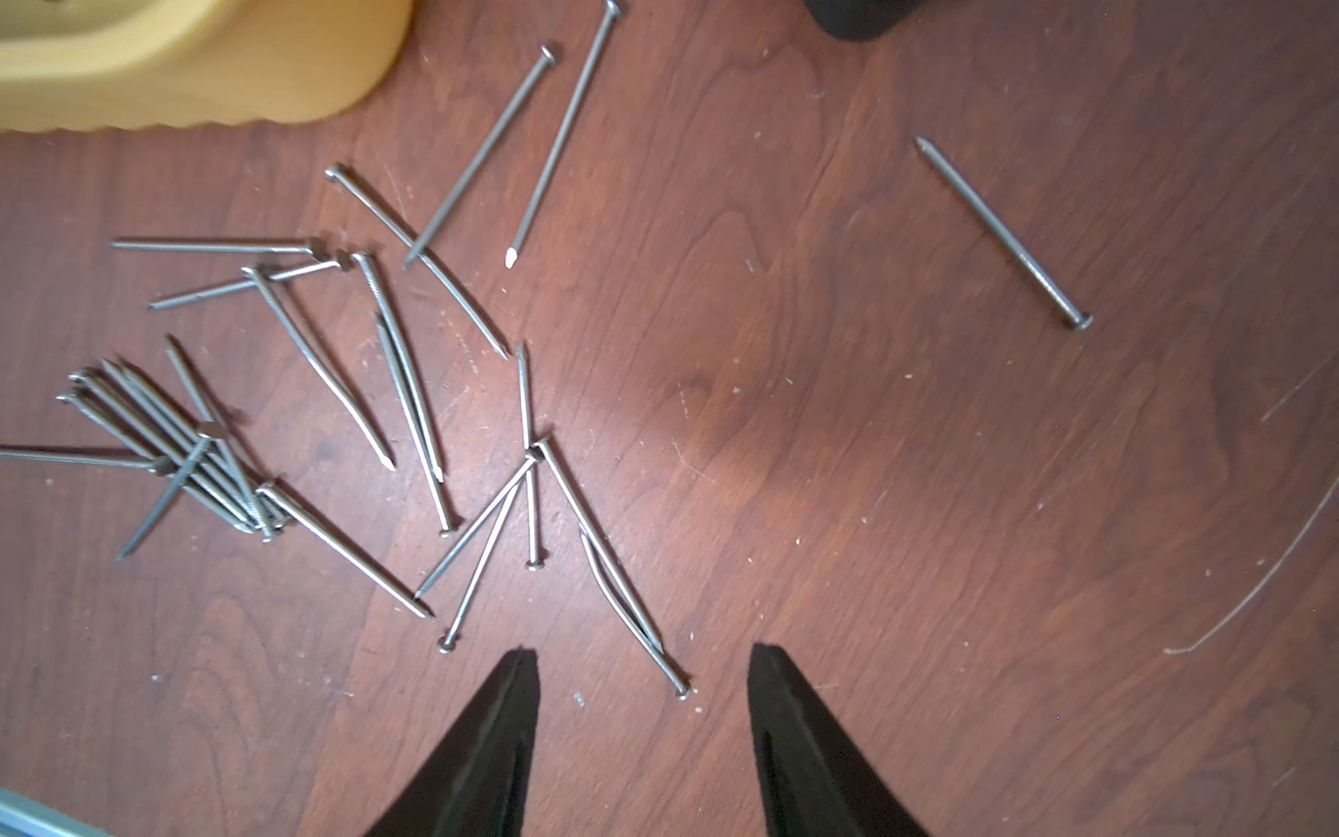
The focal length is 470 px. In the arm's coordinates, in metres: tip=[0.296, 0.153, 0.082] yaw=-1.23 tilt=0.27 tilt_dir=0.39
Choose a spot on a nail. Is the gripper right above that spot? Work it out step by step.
Nail: pixel (1076, 318)
Spot straight below the gripper: (652, 523)
Error right in the picture ≈ 0.130 m
Error up in the picture ≈ 0.067 m
Picture right, in the arm's axes = (cos(yaw), sin(yaw)) = (cos(-1.23), sin(-1.23)) = (0.334, -0.942)
Picture up, in the arm's axes = (-sin(yaw), cos(yaw)) = (0.942, 0.334)
Move = error right × picture right + error up × picture up = 0.130 × (0.334, -0.942) + 0.067 × (0.942, 0.334) = (0.107, -0.100) m
Goal = tip + move = (0.296, 0.153) + (0.107, -0.100) = (0.403, 0.053) m
Length of the move = √(0.107² + (-0.100)²) = 0.146 m
Lined up (within 0.02 m)? 0.146 ≥ 0.02, so no
